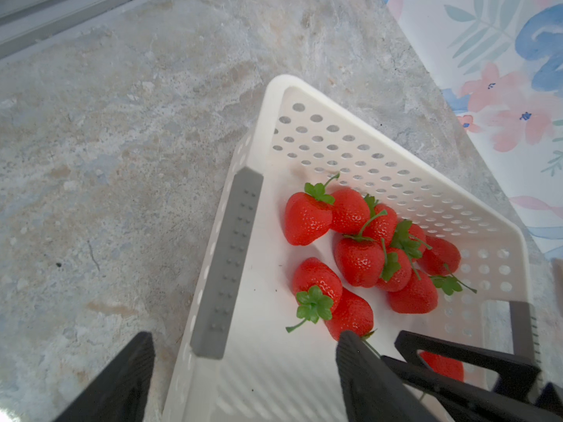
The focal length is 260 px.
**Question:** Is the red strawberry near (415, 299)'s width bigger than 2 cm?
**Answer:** Yep

